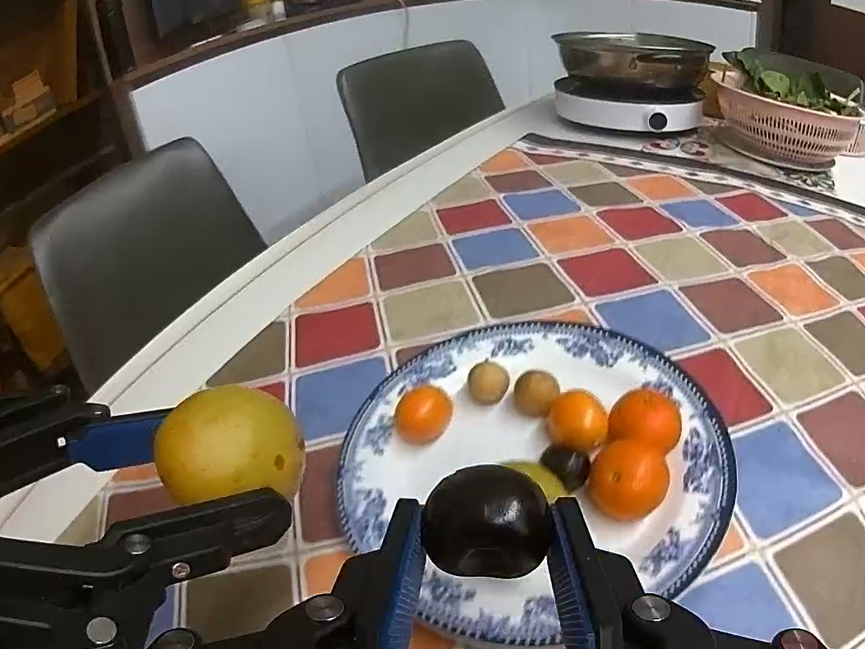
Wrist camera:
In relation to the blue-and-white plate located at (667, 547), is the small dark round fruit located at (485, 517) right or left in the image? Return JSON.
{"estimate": "left"}
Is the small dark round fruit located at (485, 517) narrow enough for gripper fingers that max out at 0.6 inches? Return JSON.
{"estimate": false}
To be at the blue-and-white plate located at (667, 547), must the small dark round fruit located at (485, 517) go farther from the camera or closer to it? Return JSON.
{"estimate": "farther"}
